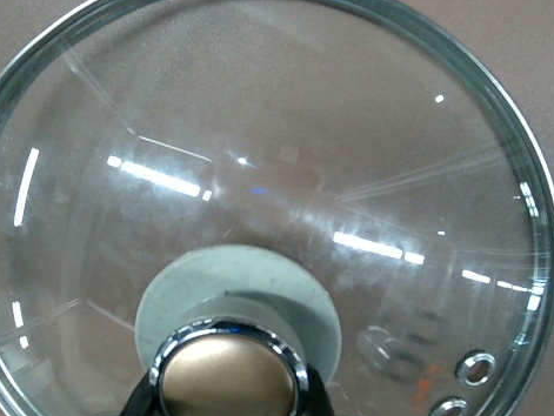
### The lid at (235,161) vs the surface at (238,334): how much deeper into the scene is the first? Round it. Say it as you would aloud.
Two inches.

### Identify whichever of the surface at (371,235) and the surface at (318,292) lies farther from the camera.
The surface at (371,235).

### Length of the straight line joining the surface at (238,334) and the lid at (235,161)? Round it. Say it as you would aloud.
Three inches.

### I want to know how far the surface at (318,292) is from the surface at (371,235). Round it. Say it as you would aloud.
Two inches.

